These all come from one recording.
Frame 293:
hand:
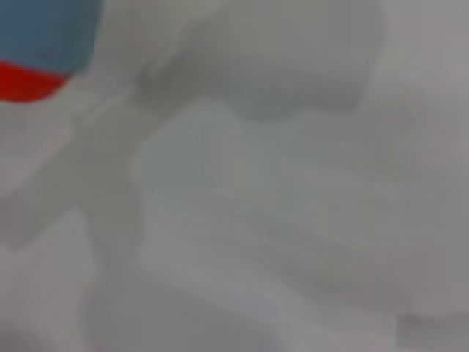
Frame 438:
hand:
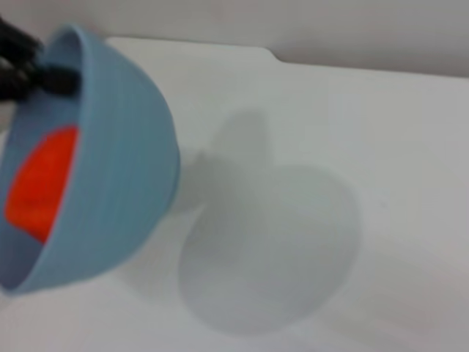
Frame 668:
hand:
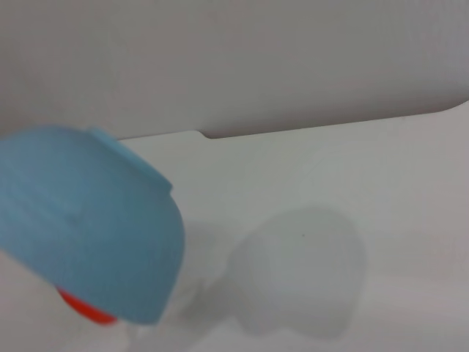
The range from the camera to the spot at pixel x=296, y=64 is 485 millimeters.
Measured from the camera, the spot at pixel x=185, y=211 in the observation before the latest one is 410 millimeters away.
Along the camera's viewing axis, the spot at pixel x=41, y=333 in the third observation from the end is 349 millimeters out.
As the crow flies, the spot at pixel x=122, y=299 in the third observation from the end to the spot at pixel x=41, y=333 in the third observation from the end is 81 millimeters.
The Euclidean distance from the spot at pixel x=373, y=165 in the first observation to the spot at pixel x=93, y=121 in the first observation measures 240 millimeters.
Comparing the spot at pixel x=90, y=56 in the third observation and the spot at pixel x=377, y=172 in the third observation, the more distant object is the spot at pixel x=90, y=56 in the third observation.
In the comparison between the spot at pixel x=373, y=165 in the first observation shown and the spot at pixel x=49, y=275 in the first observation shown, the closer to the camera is the spot at pixel x=373, y=165 in the first observation shown.
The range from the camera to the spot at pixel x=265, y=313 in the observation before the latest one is 307 millimeters.
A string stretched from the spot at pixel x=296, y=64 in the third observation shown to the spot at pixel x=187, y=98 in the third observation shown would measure 172 millimeters.
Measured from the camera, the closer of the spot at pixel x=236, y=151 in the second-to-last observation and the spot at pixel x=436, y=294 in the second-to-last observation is the spot at pixel x=436, y=294 in the second-to-last observation.
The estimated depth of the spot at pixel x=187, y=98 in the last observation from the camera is 593 millimeters.
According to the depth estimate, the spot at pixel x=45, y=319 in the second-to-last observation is 392 millimeters from the camera.
